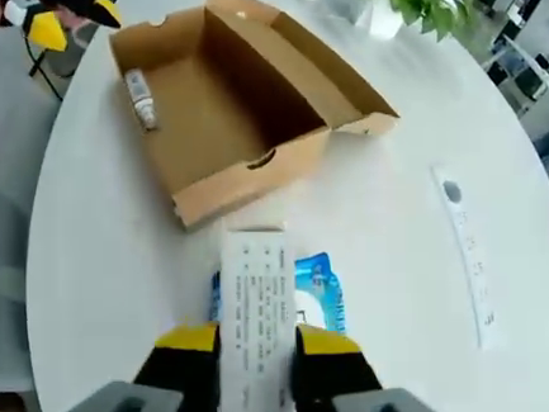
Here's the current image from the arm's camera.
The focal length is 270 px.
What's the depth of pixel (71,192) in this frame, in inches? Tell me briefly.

Pixel (71,192) lies at roughly 10.0 in from the camera.

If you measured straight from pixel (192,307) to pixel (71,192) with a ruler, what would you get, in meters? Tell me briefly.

The distance of pixel (192,307) from pixel (71,192) is about 0.203 m.

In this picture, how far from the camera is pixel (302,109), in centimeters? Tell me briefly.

In this image, the depth of pixel (302,109) is roughly 26.1 cm.

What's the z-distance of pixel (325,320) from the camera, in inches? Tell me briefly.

In this image, the depth of pixel (325,320) is roughly 8.5 in.

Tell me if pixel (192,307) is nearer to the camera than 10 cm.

No

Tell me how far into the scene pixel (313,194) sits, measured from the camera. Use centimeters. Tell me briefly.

Pixel (313,194) sits 30.8 cm from the camera.

